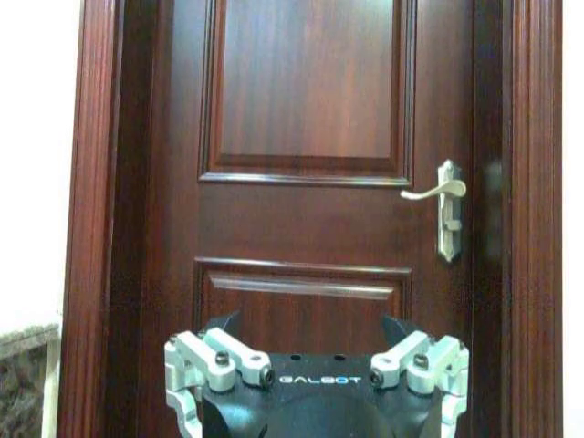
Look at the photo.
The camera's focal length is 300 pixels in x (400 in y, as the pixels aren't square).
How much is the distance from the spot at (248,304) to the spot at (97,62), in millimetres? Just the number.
457
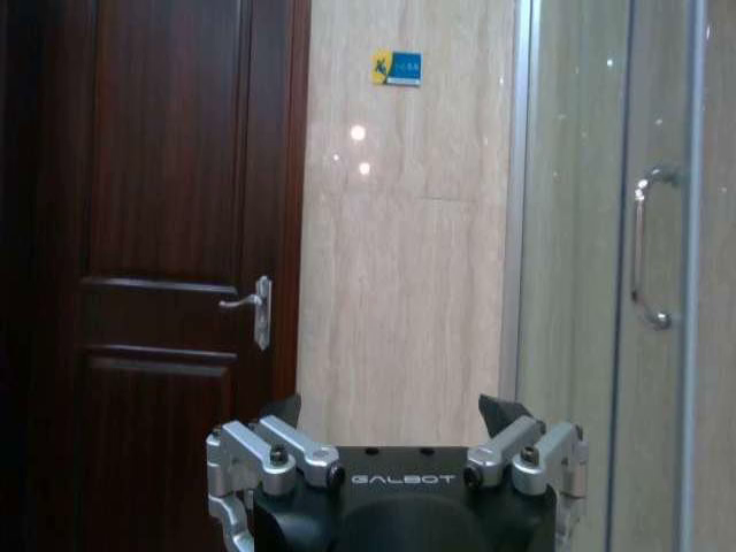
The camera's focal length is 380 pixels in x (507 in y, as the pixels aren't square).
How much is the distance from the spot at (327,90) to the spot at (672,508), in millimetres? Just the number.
895
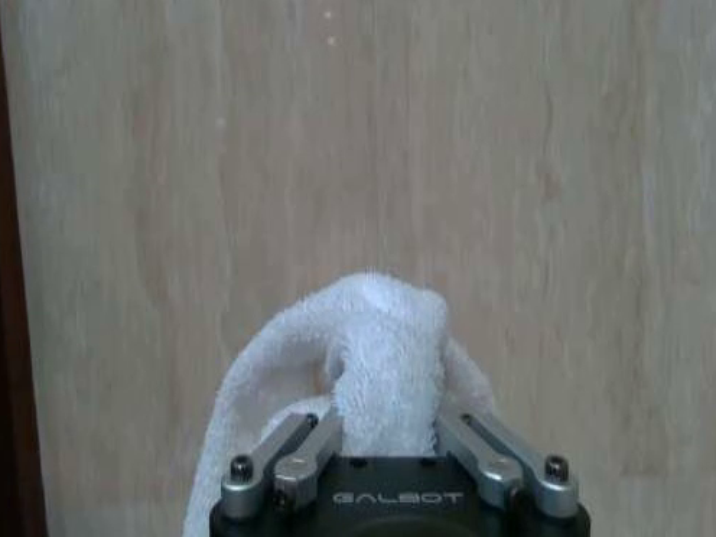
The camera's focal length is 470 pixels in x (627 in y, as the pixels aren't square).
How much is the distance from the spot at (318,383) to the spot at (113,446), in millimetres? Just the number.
211
